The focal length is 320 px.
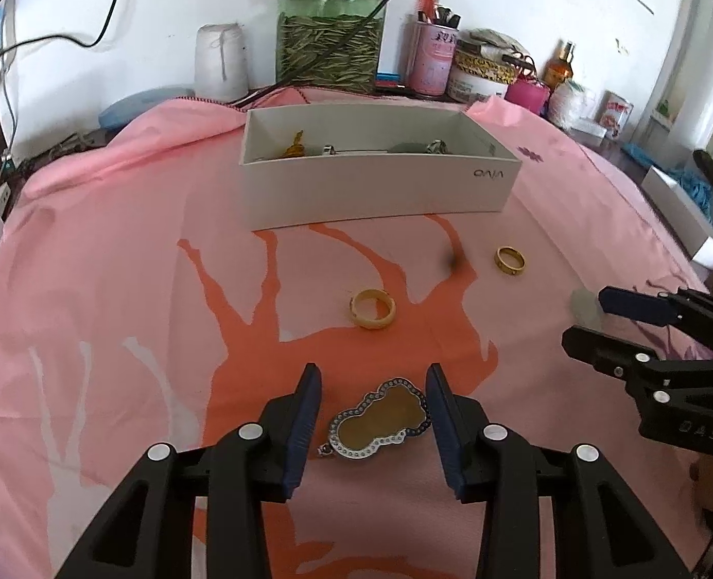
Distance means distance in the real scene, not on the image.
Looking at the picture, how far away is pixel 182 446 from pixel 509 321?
6.69 inches

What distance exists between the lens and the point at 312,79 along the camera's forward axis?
0.287 meters

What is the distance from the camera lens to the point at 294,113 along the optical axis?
21.5 centimetres

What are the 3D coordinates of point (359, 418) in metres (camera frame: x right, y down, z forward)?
(0.001, 0.050, 0.117)

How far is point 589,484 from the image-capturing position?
0.158 feet

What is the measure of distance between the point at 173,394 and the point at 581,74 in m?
0.831

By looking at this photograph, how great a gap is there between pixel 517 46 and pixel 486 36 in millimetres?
49

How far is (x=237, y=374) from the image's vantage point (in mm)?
128

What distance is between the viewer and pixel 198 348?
133 mm

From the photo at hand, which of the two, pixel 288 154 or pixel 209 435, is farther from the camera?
pixel 288 154

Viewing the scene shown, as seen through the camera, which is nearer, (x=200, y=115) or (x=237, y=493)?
(x=237, y=493)

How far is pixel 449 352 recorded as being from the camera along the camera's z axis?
0.143m

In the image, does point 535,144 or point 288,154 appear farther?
point 535,144

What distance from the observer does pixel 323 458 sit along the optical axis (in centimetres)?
10.8

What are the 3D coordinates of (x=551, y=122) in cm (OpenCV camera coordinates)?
(36.0, -31.7, 44.9)

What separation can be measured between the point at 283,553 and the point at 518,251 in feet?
0.686

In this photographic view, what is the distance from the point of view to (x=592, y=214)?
244mm
